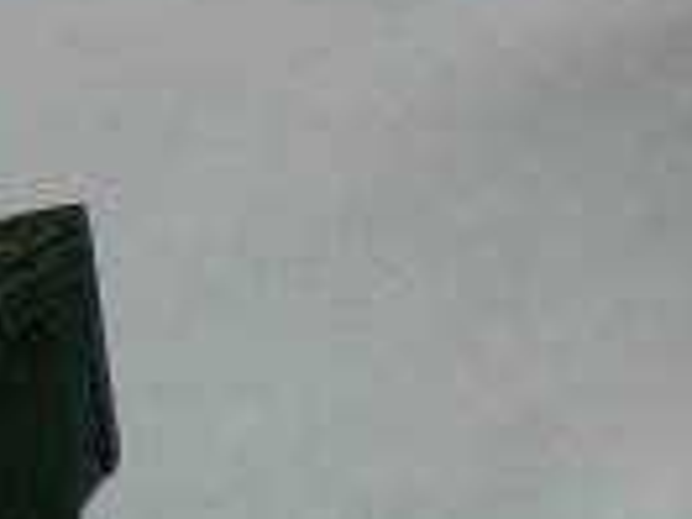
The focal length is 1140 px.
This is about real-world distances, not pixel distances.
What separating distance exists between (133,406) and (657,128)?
0.445 ft

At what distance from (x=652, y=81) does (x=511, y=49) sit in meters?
0.04

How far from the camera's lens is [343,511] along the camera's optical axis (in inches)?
8.10

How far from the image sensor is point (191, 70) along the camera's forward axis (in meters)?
0.31

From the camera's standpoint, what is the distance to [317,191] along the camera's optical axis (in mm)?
270

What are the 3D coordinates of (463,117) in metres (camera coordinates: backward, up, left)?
(-0.282, 0.035, -0.030)

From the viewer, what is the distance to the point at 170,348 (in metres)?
0.24

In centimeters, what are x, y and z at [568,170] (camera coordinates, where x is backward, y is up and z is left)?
(-26.2, 2.1, -5.3)

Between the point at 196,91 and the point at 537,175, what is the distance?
0.10 meters

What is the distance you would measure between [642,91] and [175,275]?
0.400 feet

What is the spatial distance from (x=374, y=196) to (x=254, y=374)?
56mm

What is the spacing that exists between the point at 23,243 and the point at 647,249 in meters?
0.18

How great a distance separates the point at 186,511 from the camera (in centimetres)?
21.2

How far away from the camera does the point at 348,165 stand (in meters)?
0.28

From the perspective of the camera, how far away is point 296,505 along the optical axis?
20.9 centimetres

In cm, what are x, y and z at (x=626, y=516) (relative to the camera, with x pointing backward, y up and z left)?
(-19.4, -4.5, -4.9)

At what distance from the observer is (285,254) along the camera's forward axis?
0.26 m

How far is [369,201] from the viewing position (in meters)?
0.27
